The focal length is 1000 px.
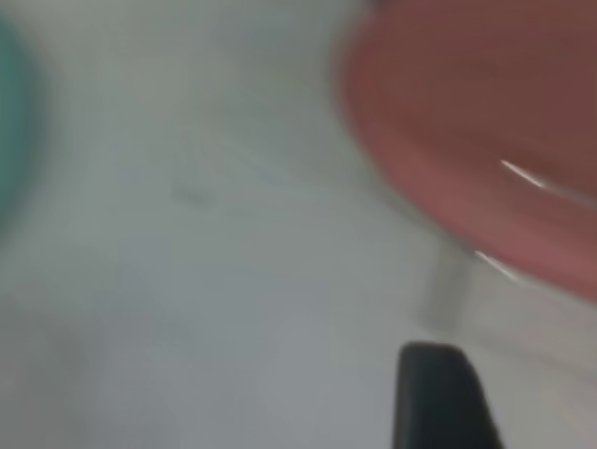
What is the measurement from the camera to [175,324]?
461 millimetres

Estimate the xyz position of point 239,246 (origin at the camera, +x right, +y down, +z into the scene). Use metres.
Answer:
(-0.027, 0.011, 0.472)

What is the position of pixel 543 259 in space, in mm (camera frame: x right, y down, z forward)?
(104, 15, 443)

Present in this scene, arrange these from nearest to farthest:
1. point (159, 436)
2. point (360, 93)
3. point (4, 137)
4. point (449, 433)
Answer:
point (449, 433)
point (360, 93)
point (159, 436)
point (4, 137)

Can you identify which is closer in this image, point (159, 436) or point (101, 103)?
point (159, 436)

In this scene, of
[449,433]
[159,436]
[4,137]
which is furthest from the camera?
[4,137]

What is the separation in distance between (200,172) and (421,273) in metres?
0.116

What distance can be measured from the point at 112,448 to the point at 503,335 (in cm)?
17.7

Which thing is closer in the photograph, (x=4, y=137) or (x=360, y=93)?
(x=360, y=93)

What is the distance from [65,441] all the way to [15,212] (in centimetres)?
11.5

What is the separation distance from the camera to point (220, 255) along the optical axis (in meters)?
0.471

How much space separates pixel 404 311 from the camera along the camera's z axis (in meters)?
0.454

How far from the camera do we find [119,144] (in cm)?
49.6

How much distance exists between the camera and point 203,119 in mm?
497

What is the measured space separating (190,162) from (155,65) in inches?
2.35

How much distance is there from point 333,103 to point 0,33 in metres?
0.180

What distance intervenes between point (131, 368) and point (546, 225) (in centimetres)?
19.3

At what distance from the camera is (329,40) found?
508 millimetres

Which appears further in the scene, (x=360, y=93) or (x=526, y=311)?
(x=526, y=311)

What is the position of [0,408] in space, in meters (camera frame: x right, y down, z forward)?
(-0.135, 0.084, 0.453)

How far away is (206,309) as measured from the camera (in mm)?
462

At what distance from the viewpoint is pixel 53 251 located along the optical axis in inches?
18.85

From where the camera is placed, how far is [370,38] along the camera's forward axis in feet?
1.179
